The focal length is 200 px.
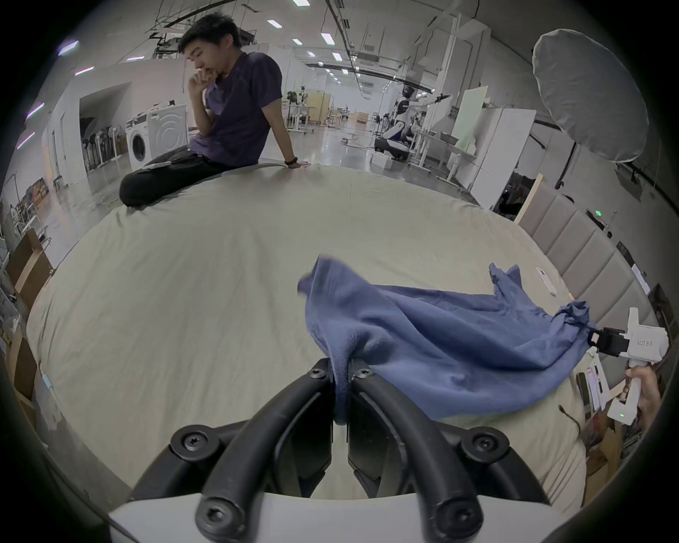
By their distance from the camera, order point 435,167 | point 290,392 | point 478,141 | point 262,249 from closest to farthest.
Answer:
point 290,392 → point 262,249 → point 478,141 → point 435,167

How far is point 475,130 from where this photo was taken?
2.549 m

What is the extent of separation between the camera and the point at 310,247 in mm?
404

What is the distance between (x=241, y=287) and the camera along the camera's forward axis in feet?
1.034

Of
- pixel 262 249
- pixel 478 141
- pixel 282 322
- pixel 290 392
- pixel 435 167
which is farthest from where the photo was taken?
pixel 435 167

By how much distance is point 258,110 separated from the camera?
533mm

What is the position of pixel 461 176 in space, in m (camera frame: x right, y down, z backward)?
(2.471, -1.942, -3.313)

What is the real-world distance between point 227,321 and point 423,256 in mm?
425

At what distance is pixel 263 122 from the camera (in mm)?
593

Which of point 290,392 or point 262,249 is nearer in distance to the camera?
point 290,392

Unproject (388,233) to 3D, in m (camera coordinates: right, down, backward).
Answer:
(0.124, -0.100, -0.497)

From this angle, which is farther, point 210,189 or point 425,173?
point 425,173

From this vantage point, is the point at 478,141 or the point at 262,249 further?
the point at 478,141

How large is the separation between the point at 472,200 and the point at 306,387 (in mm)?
3736

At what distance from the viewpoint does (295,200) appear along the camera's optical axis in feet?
1.781

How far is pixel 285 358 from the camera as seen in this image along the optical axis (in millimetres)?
250

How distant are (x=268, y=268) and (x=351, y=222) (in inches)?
9.87

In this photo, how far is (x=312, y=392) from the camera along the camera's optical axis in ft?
0.246

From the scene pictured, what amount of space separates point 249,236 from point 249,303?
17.7cm

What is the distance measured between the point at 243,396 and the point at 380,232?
444 mm

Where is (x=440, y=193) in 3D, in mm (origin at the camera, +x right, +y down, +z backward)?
(494, -386, -861)

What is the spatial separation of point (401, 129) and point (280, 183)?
377.4 centimetres

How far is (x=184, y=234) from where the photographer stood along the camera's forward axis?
383 millimetres
